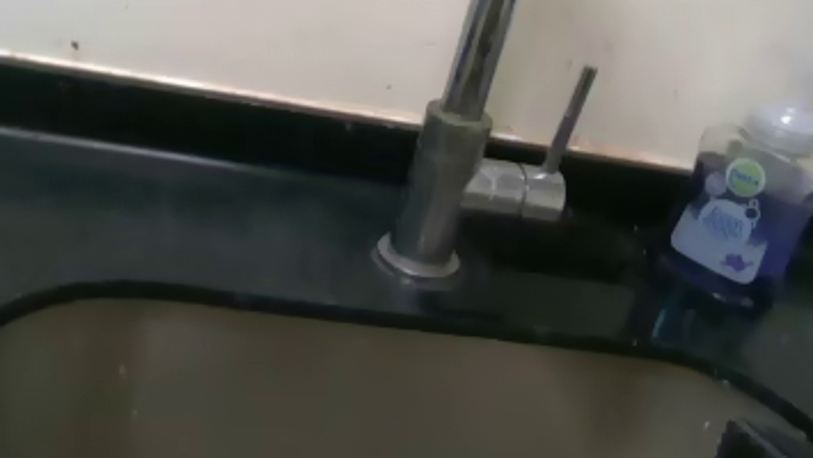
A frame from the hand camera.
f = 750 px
After the soap bottle at (745, 207) and the faucet at (500, 12) trade places, the faucet at (500, 12) ends up on which side of where it started in the image, right or left?
Answer:
right
If this photo were flipped upside down, would the soap bottle at (745, 207) appear above the faucet at (500, 12)?
Answer:
yes
Measuring the soap bottle at (745, 207)'s sideways offset from the gripper along the camera's right-to-left axis, is it positive or negative?
Answer:
negative
